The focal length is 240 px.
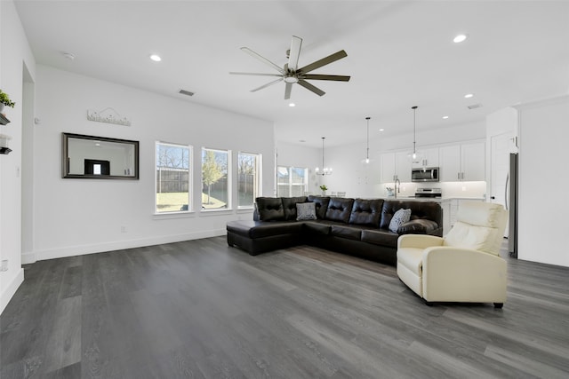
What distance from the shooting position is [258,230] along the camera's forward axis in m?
4.11

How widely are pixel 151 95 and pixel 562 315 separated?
6560 mm

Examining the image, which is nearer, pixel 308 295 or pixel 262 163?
pixel 308 295

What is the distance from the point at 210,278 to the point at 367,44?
3671mm

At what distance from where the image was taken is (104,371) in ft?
4.89

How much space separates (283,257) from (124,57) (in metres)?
3.89

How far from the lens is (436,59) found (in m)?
3.49

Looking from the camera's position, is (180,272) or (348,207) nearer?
(180,272)

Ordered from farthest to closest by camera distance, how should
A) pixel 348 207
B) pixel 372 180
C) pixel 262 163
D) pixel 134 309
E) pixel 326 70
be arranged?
pixel 372 180, pixel 262 163, pixel 348 207, pixel 326 70, pixel 134 309

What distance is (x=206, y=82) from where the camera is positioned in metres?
4.29

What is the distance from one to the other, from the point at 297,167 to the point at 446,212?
5.68 m

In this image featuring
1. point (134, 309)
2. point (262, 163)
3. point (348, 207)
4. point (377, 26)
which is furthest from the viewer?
point (262, 163)

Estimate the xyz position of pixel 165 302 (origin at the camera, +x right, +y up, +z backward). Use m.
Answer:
(-1.20, -1.14, -2.40)

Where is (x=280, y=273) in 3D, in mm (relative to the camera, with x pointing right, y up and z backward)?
(-54, -1142, -3223)

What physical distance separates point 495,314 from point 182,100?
19.6 feet

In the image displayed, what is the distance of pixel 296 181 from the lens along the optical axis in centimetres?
1029

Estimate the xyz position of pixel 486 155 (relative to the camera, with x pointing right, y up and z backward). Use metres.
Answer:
(5.11, 0.85, -6.02)

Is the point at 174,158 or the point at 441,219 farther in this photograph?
the point at 174,158

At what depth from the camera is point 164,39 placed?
3055mm

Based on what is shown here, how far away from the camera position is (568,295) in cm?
257

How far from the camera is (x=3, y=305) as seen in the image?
2.23m

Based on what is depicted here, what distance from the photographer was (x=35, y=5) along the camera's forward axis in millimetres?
2539

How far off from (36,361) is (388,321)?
8.49ft
